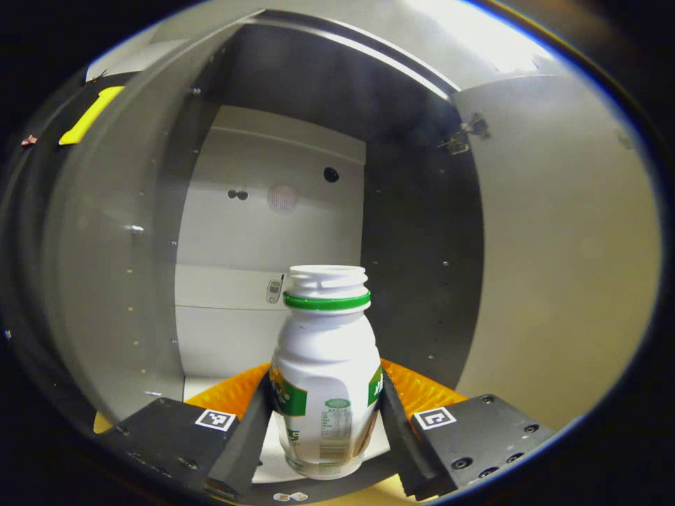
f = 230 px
Of the two, the spot at pixel (347,304) and the spot at pixel (202,289), which one is farther back?
=> the spot at pixel (202,289)
Which sits closer to the camera, the spot at pixel (448,171) or the spot at pixel (365,370), in this frame?
=> the spot at pixel (365,370)
how far away is the spot at pixel (435,258) from the camera in this shot
=> 31.7 cm
Which is further into the scene, the spot at pixel (425,149) or the spot at pixel (339,370)?
=> the spot at pixel (425,149)
I'd like to know the distance between the spot at pixel (425,149) and the spot at pixel (448,171).
=> 7.7 cm
